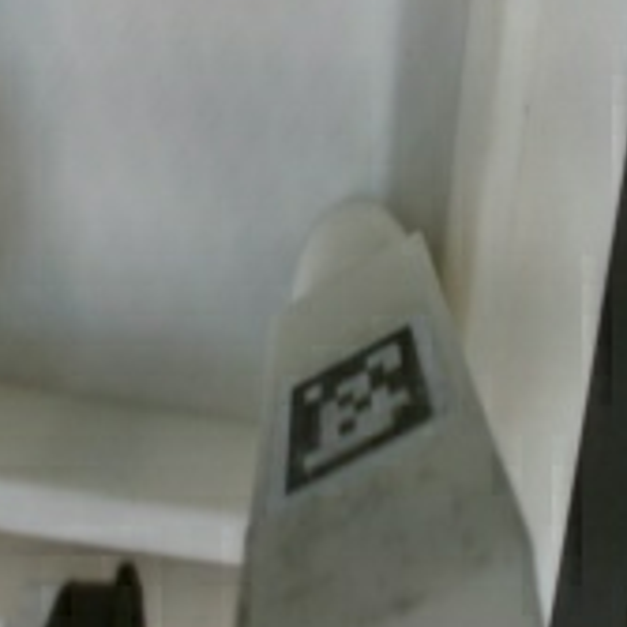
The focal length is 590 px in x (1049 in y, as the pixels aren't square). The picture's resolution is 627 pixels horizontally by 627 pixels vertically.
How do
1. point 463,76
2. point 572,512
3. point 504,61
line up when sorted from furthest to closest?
point 572,512
point 463,76
point 504,61

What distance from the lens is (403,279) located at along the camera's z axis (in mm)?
105

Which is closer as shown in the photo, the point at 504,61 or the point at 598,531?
the point at 504,61

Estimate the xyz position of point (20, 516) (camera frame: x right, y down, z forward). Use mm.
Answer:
(-56, 22, 118)

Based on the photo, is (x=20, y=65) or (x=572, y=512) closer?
(x=20, y=65)

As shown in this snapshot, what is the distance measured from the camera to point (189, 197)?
13.9 centimetres

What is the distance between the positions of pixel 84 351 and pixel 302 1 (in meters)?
0.07

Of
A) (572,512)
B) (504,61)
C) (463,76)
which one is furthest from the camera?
(572,512)

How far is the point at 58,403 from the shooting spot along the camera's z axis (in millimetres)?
143

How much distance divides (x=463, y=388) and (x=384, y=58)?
68 mm

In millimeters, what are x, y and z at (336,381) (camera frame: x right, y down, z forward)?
(3, 6, 91)

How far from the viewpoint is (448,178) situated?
13.6cm

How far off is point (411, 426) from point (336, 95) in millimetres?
69

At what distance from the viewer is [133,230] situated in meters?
0.14

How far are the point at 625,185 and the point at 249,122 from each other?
0.09 m

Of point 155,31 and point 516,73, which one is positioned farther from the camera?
point 155,31

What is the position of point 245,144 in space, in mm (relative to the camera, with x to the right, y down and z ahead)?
(-15, -22, 136)

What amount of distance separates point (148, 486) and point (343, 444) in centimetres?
5.9

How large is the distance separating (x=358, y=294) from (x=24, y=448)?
0.07m

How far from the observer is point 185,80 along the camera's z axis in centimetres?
13.4

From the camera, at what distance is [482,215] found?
0.366 feet

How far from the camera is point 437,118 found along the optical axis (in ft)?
0.44

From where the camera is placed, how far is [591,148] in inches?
4.29
